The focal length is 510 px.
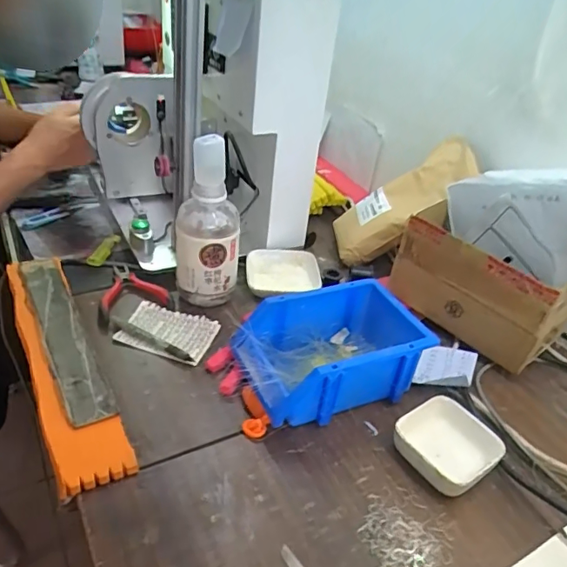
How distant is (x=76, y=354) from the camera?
1.746 ft

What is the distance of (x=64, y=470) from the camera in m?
0.42

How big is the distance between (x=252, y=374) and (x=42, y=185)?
0.60 meters

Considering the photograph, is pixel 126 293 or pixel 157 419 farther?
pixel 126 293

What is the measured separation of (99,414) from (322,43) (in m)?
0.47

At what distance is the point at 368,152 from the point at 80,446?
720mm

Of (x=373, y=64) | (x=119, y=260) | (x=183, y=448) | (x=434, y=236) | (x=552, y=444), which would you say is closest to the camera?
(x=183, y=448)

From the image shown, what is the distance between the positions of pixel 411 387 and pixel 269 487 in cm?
20.4

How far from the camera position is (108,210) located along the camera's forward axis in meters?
0.82

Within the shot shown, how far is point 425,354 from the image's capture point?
1.969ft

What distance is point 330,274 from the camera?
2.308 feet

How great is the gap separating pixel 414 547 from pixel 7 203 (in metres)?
0.74

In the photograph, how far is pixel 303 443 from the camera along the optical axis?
0.49m

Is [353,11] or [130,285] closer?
[130,285]

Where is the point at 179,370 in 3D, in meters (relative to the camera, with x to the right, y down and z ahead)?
(-0.114, 0.095, 0.561)

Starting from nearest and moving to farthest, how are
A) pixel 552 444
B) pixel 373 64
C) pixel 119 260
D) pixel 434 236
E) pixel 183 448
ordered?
pixel 183 448
pixel 552 444
pixel 434 236
pixel 119 260
pixel 373 64

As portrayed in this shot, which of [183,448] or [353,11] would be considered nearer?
[183,448]

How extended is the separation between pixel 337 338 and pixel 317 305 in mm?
63

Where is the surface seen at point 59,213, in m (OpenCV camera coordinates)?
(-0.350, -0.109, 0.798)

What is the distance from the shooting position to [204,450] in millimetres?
474

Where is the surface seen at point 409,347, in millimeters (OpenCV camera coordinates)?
(124, 63, 503)

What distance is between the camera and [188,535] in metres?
0.41

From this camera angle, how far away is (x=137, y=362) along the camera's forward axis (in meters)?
0.56
